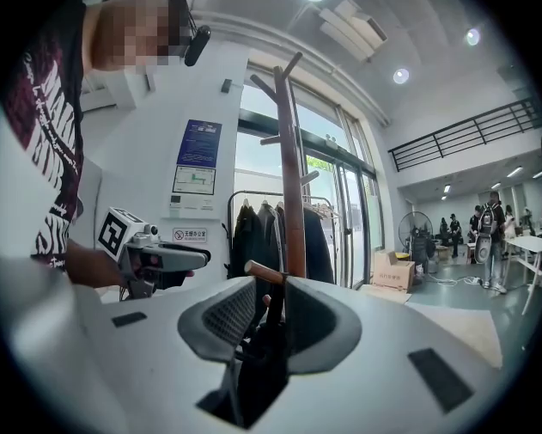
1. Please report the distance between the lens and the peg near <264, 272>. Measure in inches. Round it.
around 6 in
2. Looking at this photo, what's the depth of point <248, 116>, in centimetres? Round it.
around 136 cm
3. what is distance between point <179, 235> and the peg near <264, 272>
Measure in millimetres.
around 892 mm
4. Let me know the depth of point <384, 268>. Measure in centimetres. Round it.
around 183 cm
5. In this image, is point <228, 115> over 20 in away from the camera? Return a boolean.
true
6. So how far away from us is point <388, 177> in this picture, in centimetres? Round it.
around 264 cm
